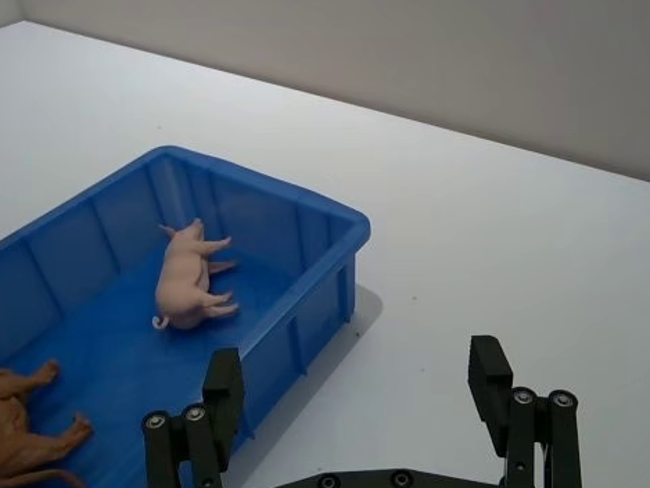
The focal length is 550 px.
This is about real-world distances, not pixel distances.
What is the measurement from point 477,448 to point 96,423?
0.672ft

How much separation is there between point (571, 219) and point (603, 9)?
0.163 m

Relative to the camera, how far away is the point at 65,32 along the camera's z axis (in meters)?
0.799

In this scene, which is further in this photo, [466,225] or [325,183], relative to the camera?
[325,183]

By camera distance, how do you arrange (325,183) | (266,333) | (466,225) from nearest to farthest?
(266,333)
(466,225)
(325,183)

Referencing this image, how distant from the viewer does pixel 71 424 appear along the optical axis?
0.999ft

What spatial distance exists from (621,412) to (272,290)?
8.67 inches

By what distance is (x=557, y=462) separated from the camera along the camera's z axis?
13.7cm

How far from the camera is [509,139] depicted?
511mm

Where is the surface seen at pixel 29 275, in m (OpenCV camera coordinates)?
(-0.177, 0.019, 0.332)

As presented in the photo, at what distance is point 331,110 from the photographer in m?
0.574

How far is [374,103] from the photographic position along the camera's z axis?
22.71 inches

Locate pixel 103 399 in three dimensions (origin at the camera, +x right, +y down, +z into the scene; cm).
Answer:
(-12.6, 8.8, 31.6)

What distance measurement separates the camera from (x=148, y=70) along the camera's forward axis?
68.1 cm

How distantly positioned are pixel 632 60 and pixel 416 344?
0.285 m

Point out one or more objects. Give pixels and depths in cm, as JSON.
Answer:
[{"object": "white worktop", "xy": [564, 246], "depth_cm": 39.7}]

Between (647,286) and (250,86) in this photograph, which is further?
(250,86)

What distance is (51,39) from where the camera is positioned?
783mm
